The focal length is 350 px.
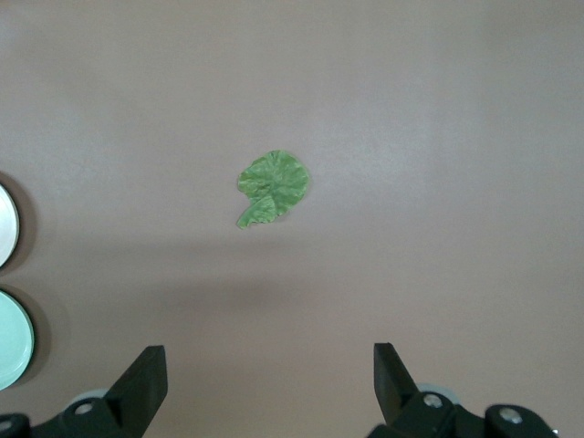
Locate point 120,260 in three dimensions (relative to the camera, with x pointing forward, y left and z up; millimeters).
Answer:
(624, 307, -71)

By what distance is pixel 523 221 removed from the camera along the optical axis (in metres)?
0.591

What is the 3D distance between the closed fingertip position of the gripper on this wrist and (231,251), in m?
0.462

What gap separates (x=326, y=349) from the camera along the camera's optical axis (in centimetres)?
62.1

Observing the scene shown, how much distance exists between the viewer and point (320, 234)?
606mm

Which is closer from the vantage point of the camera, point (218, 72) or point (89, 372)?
point (218, 72)

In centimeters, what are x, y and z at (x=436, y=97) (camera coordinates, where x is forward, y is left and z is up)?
(58.1, -23.6, 20.4)

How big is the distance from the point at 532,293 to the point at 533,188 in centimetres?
17.9

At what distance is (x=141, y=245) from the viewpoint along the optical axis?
620 millimetres

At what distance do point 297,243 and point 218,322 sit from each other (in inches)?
7.89

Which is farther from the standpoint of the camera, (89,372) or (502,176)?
(89,372)

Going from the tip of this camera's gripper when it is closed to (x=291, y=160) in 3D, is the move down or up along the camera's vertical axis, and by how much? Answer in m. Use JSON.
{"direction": "up", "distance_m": 0.161}

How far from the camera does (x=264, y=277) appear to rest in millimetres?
616

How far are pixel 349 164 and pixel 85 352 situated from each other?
1.912 ft

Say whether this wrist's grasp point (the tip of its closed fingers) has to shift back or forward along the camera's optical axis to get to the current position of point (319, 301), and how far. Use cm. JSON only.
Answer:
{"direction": "forward", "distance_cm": 45.1}

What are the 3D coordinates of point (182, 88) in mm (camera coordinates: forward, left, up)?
(597, 190, 223)

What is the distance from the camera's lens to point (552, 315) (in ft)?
1.972

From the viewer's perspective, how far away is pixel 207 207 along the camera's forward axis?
0.611 meters

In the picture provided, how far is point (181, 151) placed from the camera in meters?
0.605

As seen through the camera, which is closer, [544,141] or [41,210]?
[544,141]

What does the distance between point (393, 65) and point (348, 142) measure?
14.7cm

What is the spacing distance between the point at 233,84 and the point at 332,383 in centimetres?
54.8

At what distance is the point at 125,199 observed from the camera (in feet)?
2.018

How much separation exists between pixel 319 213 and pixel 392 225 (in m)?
0.126

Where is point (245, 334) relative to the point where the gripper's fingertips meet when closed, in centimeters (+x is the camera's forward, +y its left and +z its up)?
(46.1, 7.4, -14.2)
